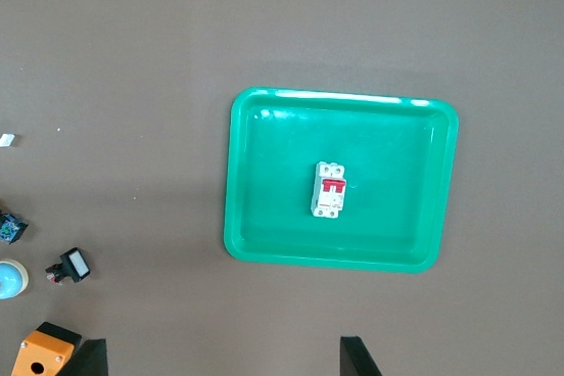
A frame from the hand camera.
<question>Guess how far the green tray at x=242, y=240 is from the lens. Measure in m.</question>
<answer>0.629 metres</answer>
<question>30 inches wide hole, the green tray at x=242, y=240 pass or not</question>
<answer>yes</answer>
